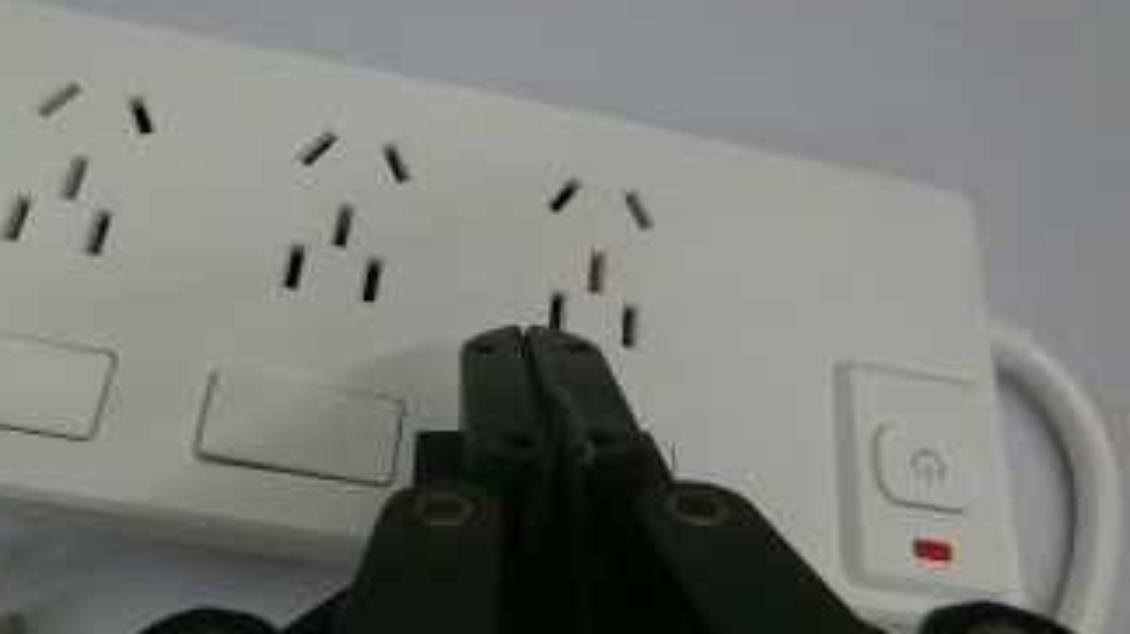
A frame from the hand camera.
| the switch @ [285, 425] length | 1.1 inches. |
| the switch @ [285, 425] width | 0.5 inches. |
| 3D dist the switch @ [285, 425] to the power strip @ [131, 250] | 1.5 inches. |
